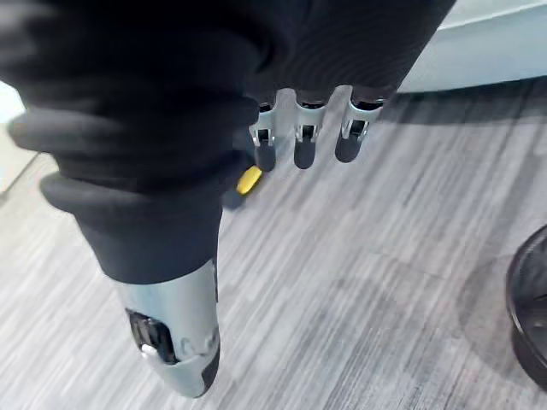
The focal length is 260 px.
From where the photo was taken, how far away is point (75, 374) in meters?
1.020

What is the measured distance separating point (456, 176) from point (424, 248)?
0.192 meters

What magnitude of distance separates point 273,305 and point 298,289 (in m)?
0.080

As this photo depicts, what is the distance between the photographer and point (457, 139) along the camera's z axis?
63.0 centimetres

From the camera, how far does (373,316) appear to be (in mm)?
534

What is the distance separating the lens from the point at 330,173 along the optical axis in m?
0.808

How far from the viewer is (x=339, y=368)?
0.518m

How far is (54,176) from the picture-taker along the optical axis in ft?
0.160

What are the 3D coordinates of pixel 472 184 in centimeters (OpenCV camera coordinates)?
(44.5, -6.6, 56.0)

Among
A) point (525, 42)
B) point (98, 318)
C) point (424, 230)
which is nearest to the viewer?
point (525, 42)

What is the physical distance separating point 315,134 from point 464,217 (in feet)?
1.752

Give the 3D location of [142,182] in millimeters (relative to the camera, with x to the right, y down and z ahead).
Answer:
(-22, -6, 45)

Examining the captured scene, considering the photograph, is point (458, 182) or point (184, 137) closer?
point (184, 137)

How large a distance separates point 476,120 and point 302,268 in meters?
0.563

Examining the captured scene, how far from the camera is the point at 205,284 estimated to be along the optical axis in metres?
0.065

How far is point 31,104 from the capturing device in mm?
41

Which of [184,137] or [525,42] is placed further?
[525,42]

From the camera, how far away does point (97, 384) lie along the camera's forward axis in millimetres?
909

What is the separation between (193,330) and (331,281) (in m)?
0.602

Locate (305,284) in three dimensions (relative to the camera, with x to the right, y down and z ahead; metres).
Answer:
(0.097, 0.180, 0.657)

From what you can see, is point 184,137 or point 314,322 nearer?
point 184,137

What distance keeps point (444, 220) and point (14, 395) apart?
1998 mm

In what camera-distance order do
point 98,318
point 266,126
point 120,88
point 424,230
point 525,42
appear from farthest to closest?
point 98,318
point 424,230
point 525,42
point 266,126
point 120,88
